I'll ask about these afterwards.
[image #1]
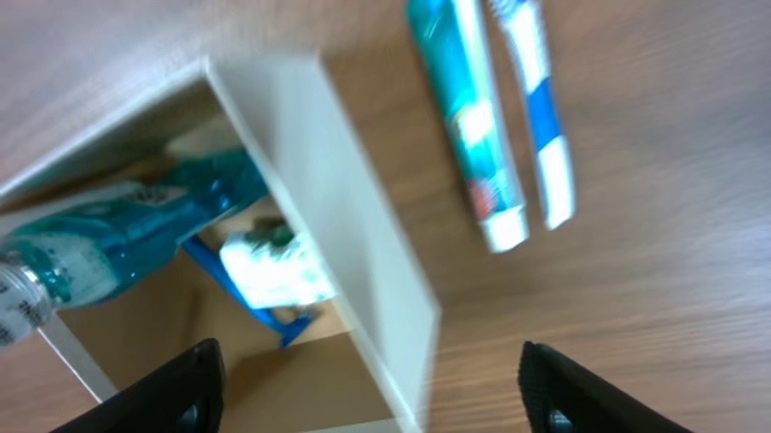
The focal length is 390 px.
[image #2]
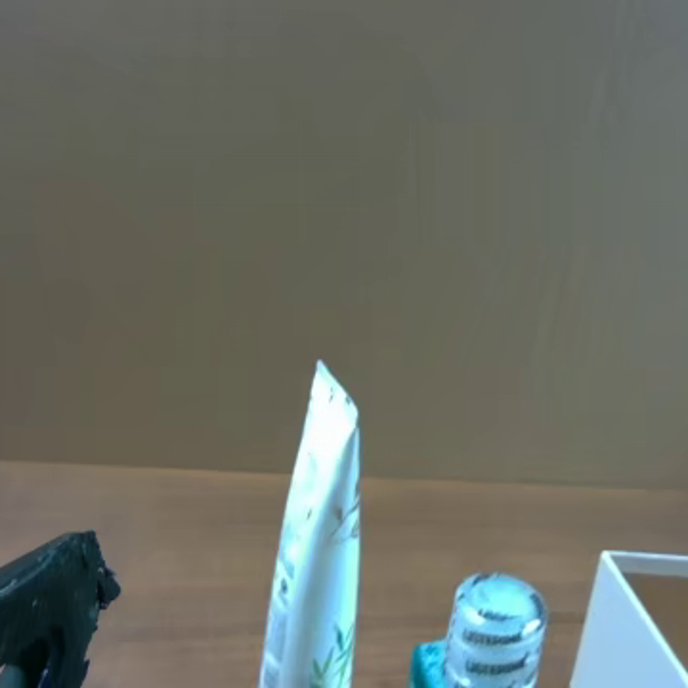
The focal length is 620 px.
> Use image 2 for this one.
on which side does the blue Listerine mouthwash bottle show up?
Right
